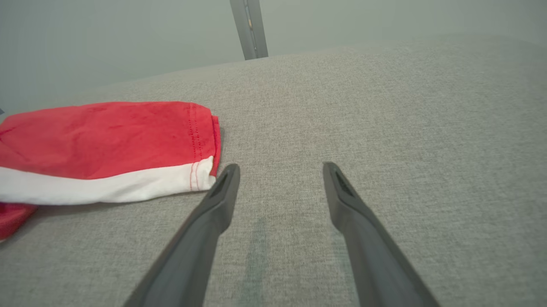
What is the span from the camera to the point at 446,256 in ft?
0.36

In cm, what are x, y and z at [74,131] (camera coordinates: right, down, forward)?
(-17.6, -1.8, 18.2)

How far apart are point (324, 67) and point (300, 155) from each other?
0.16 metres

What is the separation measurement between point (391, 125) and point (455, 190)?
0.222 feet

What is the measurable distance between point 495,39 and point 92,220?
0.52m

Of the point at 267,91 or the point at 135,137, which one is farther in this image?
the point at 267,91

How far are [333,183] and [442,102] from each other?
17.5cm

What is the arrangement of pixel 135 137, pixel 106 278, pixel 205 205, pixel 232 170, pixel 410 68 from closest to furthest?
1. pixel 205 205
2. pixel 232 170
3. pixel 106 278
4. pixel 135 137
5. pixel 410 68

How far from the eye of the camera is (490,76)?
21.4 cm

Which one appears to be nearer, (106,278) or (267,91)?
(106,278)

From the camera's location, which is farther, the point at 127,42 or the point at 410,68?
the point at 127,42

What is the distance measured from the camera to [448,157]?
0.15m

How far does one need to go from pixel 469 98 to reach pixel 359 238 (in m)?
0.21

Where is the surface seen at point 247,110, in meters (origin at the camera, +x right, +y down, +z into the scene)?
(-0.027, -0.044, 0.223)

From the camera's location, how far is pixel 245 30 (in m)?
0.60

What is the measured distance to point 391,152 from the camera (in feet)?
0.52

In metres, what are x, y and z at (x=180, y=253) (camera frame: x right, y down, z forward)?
(-0.028, 0.031, 0.063)

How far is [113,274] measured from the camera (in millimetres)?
129

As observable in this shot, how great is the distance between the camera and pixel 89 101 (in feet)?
1.08

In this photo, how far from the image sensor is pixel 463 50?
26.4cm

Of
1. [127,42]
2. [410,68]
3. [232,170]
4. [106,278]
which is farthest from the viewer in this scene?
[127,42]

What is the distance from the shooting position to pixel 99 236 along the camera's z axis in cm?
14.8

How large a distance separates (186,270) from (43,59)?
979mm
